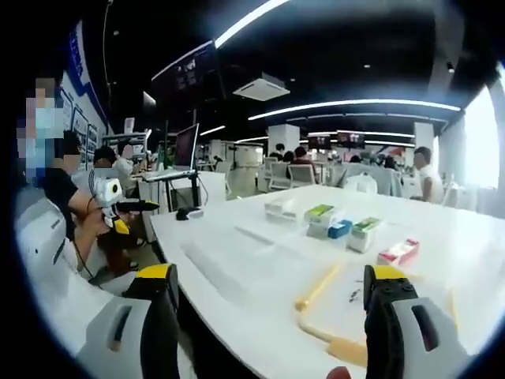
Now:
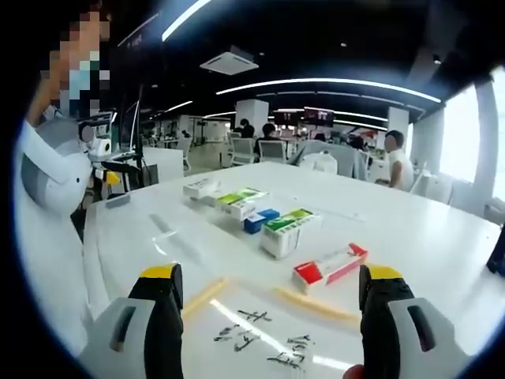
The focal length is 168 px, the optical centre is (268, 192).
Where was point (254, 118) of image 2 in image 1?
[287, 143]
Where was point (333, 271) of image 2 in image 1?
[402, 254]
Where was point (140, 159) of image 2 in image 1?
[195, 178]
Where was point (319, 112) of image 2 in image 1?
[351, 135]
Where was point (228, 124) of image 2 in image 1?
[260, 149]
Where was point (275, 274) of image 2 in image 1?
[364, 261]
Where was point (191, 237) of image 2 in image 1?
[287, 243]
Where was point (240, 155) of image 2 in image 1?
[278, 179]
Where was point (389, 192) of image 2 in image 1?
[424, 205]
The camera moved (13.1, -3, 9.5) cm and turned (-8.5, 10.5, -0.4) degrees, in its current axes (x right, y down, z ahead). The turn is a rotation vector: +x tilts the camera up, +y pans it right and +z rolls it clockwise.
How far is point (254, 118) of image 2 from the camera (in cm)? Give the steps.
Same point in image 1: (287, 143)
Lens distortion: too large to triangulate
Depth by eye ≈ 460.3 cm
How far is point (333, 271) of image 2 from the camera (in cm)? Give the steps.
Same point in image 1: (402, 254)
Lens distortion: too large to triangulate
Depth by eye ≈ 22.0 cm
